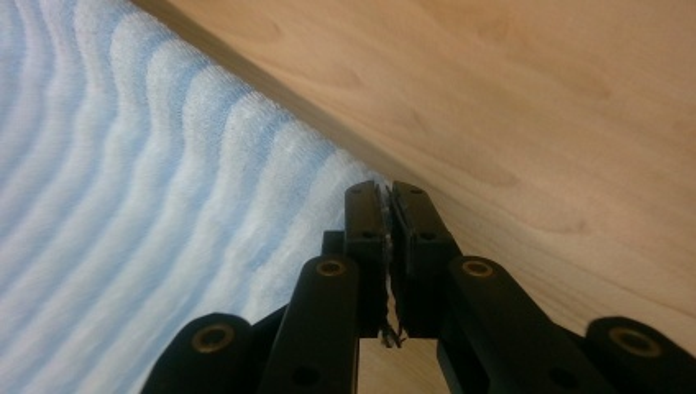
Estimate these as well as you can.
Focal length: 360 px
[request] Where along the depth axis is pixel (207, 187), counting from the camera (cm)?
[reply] Close to 16.0 centimeters.
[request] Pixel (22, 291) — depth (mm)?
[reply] About 162 millimeters.
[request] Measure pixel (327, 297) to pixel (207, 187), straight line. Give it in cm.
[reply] My estimate is 11.4 centimeters.
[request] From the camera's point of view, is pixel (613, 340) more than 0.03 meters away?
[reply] Yes
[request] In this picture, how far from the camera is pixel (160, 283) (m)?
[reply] Somewhere near 0.156 meters.
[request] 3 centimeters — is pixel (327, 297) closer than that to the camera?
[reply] No
